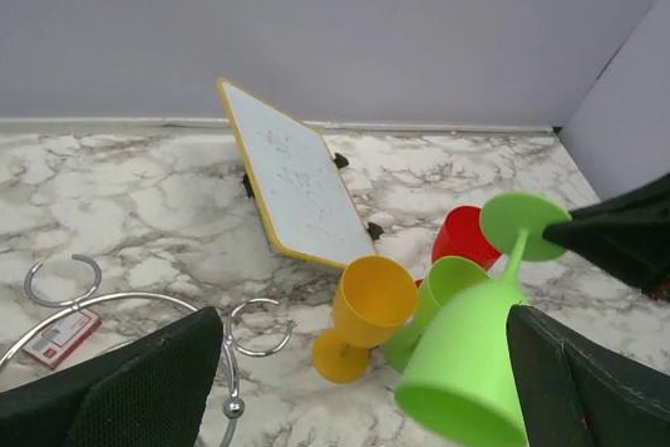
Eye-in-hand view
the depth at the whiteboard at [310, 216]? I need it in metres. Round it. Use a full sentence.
Looking through the camera, the whiteboard at [310, 216] is about 0.62 meters away.

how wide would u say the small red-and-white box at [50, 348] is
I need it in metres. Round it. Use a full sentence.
Edge to edge, the small red-and-white box at [50, 348] spans 0.04 meters.

